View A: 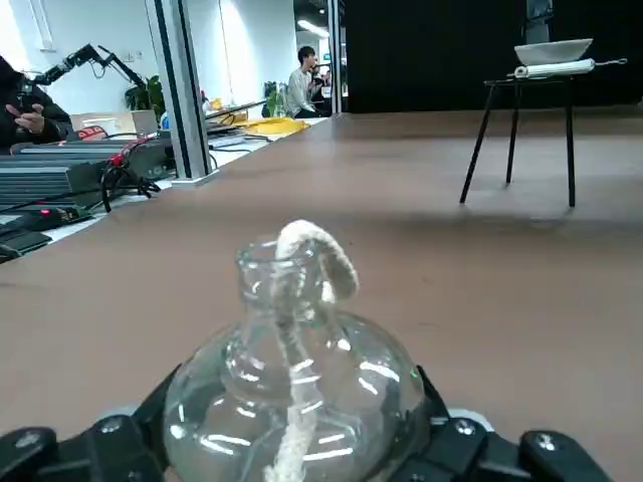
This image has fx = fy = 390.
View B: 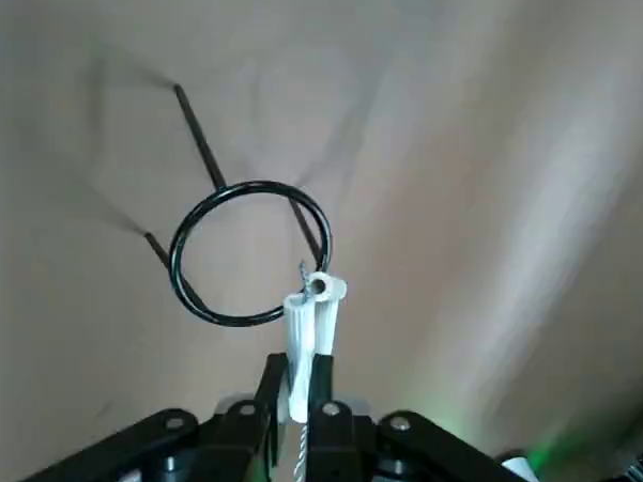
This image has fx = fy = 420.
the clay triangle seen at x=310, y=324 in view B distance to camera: 0.158 m.
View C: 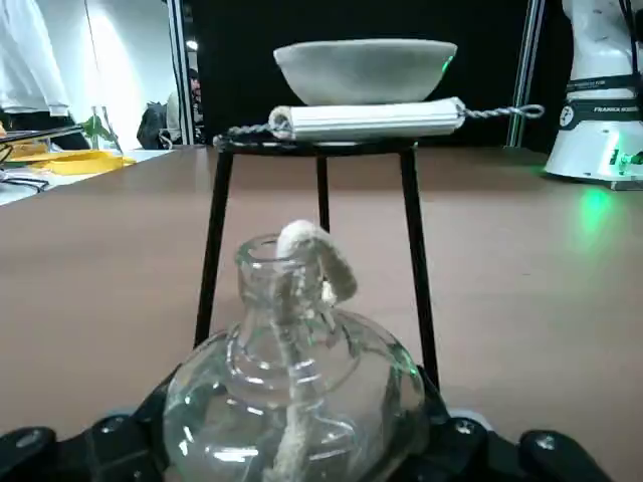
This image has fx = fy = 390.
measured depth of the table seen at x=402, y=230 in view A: 0.367 m.
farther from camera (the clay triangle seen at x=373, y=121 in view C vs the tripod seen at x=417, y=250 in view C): The tripod.
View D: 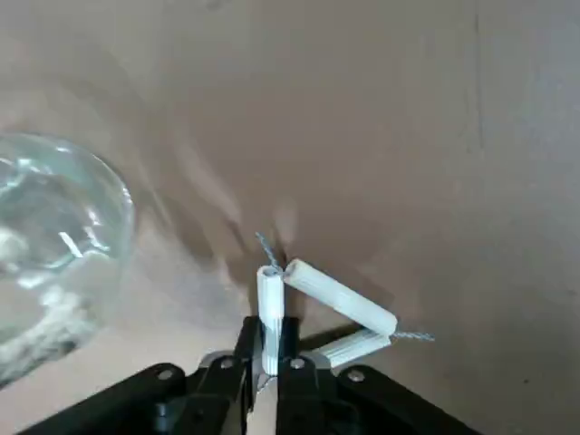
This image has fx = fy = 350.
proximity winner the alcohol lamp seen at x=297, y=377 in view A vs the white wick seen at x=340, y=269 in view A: The alcohol lamp.
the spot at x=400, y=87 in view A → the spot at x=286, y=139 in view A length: 0.773 m.
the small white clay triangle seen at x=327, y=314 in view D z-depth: 0.168 m.
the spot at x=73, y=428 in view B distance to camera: 0.363 m.
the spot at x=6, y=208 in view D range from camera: 0.117 m.
